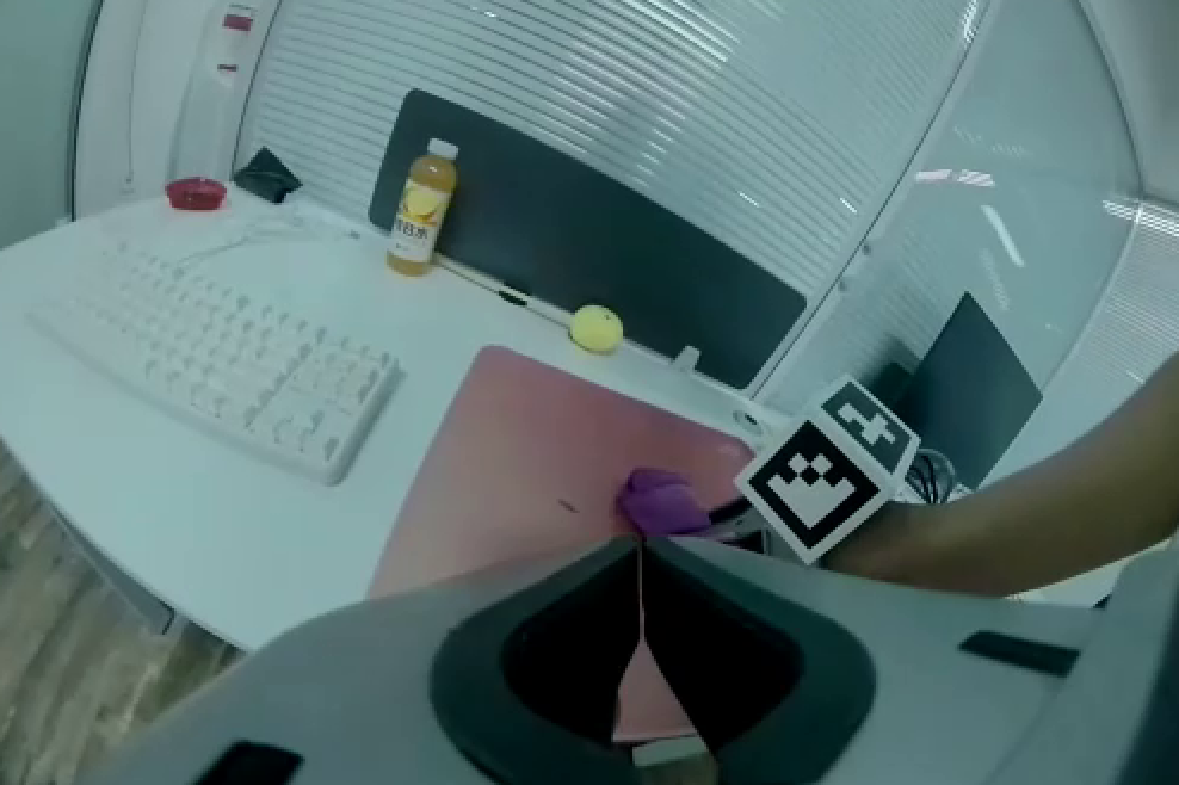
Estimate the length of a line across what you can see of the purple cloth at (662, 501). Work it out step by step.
Physical span ≈ 7.3 cm
Edges: (616, 501), (698, 501)
Span in pixels = 698 − 616 = 82 px
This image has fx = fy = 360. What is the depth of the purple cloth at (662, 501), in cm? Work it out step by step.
Depth = focal length × physical span / span in pixels = 360 × 7.3 / 82 = 32.0 cm
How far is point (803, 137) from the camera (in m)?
0.554
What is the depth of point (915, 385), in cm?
66.0
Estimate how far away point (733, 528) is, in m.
0.224
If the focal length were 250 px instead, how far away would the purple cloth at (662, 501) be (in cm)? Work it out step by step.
Depth = focal length × physical span / span in pixels = 250 × 7.3 / 82 = 22.3 cm
